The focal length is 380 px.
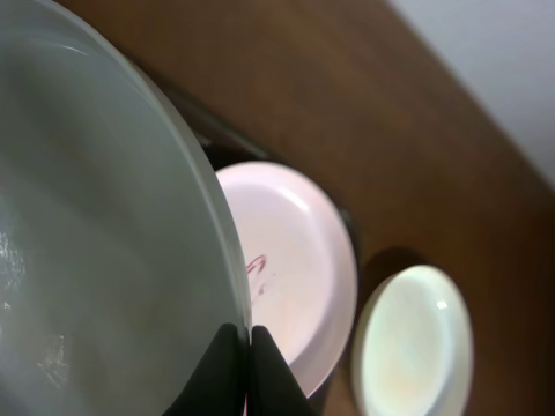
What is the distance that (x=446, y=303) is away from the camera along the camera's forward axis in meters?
0.44

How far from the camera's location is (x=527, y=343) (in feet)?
1.95

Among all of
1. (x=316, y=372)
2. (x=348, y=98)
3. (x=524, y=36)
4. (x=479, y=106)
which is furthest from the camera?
(x=479, y=106)

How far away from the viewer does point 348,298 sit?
335mm

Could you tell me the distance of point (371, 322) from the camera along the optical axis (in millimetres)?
353

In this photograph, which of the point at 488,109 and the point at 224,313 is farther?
the point at 488,109

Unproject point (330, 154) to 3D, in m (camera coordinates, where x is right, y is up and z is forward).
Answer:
(0.050, 0.052, 0.372)

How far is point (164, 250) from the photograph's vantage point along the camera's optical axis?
11.6 cm

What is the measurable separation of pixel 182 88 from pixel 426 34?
365mm

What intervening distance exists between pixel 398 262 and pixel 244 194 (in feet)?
0.70

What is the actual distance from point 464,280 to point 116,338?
472 mm

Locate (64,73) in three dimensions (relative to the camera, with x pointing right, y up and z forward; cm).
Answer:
(-6.6, 4.2, 11.0)

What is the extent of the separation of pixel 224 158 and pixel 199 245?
19.1 centimetres

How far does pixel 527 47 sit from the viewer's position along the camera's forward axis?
0.48 metres

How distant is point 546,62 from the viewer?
19.42 inches

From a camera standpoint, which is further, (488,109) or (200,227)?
(488,109)

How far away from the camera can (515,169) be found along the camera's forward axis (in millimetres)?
636
